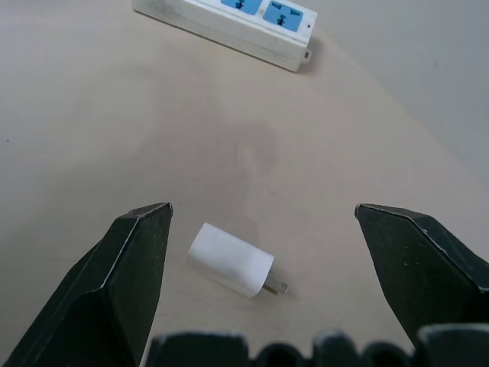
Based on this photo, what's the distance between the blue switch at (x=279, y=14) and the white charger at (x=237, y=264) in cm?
They're about 24cm apart.
